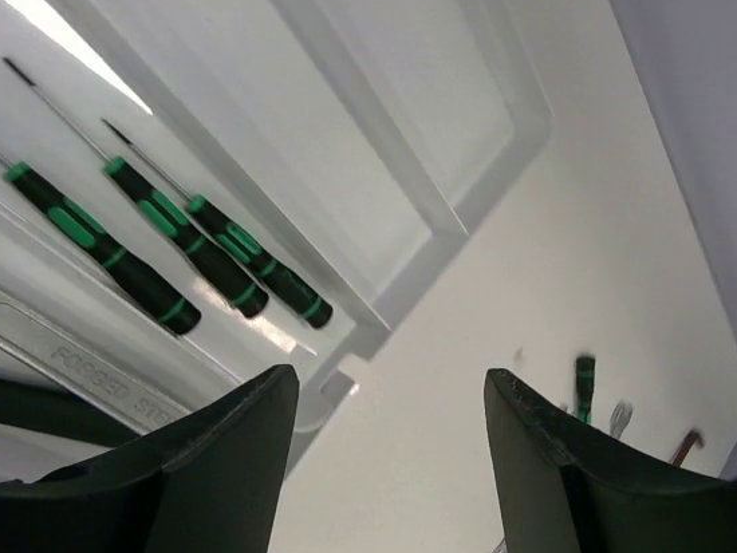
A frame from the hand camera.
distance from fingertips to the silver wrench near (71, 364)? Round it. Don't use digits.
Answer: seven inches
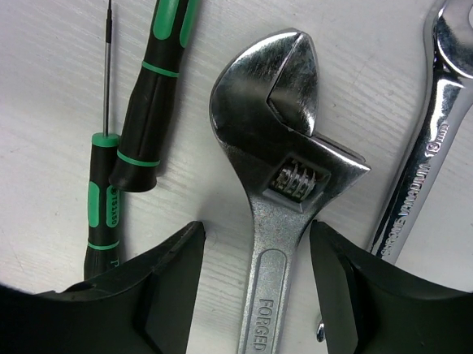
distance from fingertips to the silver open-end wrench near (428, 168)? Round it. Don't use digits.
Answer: three inches
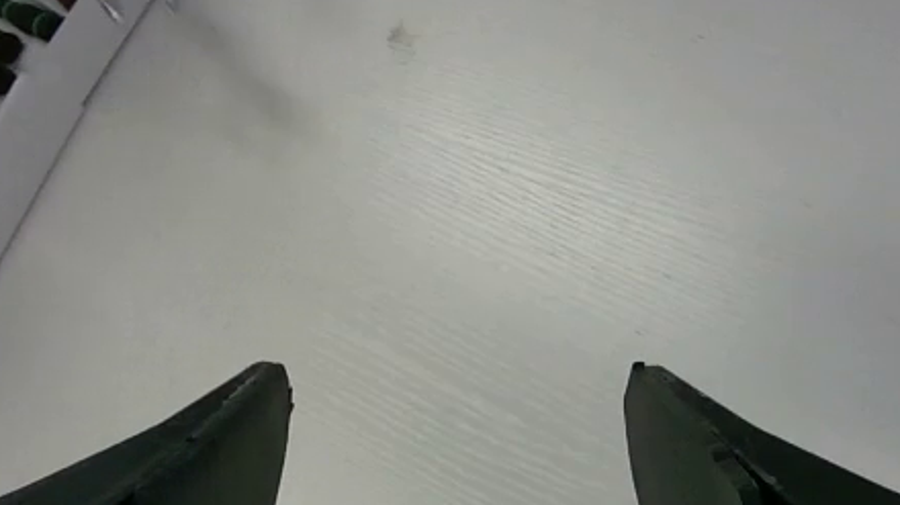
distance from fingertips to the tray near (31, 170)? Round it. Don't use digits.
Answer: fifteen inches
